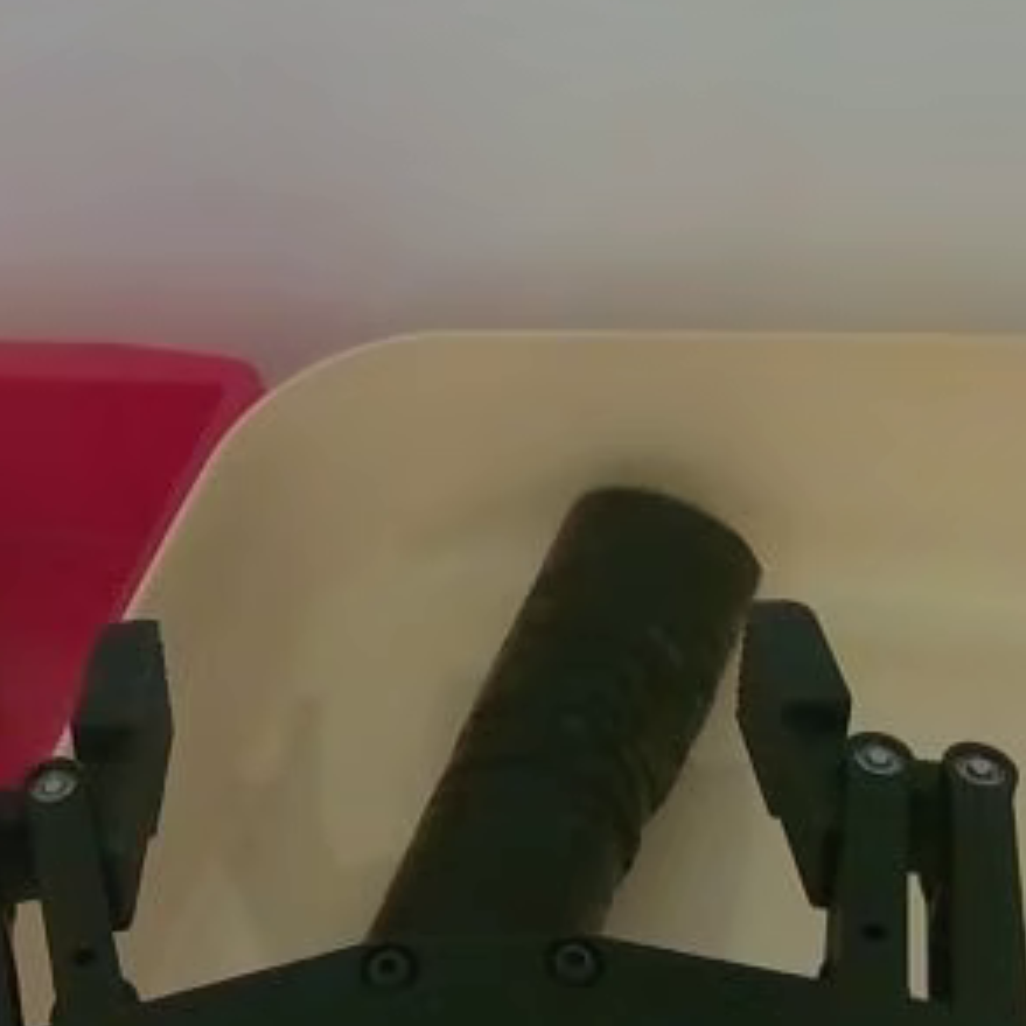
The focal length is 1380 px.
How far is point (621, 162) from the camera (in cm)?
36.7
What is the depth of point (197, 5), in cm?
37.3
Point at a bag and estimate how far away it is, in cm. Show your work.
Position in the image: (583, 712)
Edge pixels: (477, 695), (670, 787)
Apparent size = √((670 − 477)² + (787 − 695)²) = 214 px
Actual size ≈ 4.6 cm
Distance from the camera = focal length × actual size ÷ apparent size = 1380 × 4.6 ÷ 214 = 29.7 cm
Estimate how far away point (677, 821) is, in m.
0.316
